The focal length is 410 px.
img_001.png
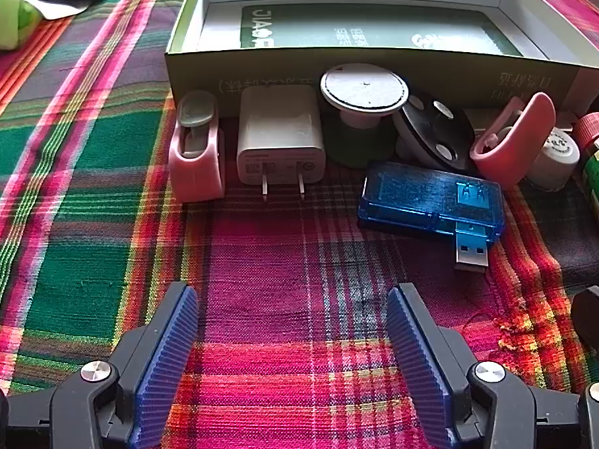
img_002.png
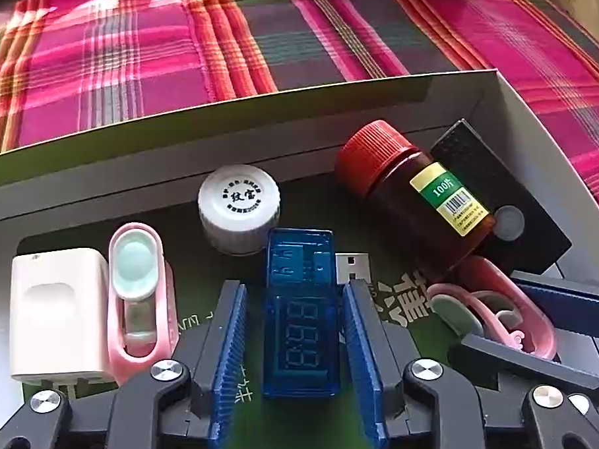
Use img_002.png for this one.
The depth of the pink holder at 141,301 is 4.2 inches.
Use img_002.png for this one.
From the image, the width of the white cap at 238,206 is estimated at 1.0 inches.
